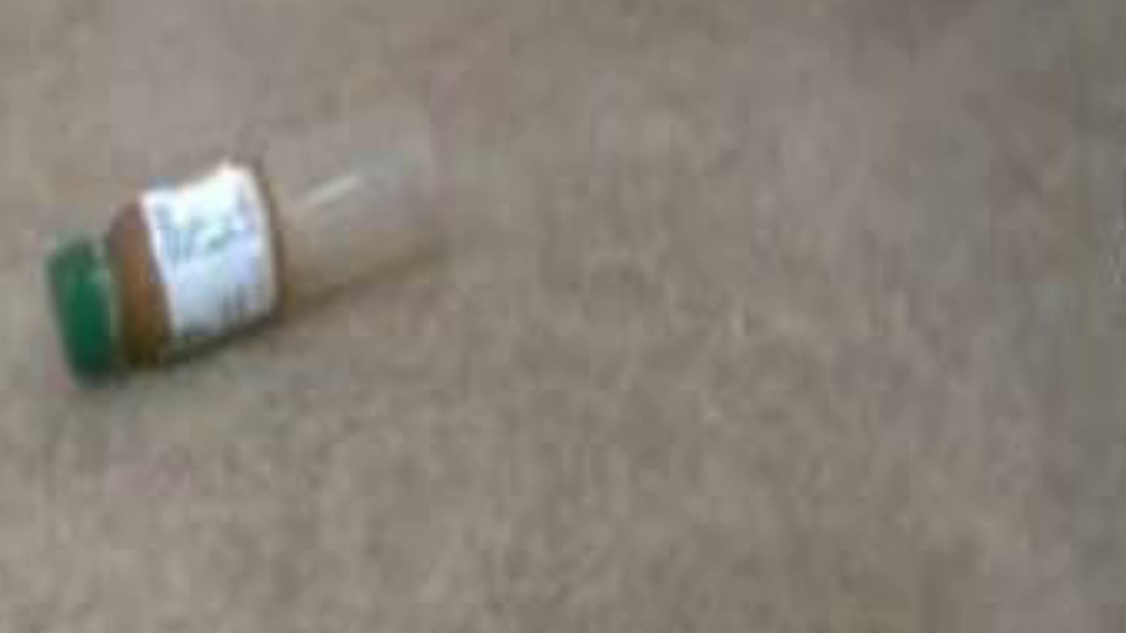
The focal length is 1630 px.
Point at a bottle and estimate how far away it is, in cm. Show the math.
Location: (254, 241)
Edge pixels: (54, 315), (434, 171)
Size in the image = √((434 − 54)² + (315 − 171)²) = 406 px
True size ≈ 16.7 cm
Distance = focal length × true size ÷ size in the image = 1630 × 16.7 ÷ 406 = 67.0 cm
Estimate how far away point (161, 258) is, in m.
0.64
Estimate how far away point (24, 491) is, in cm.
62.4
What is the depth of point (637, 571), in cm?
56.0
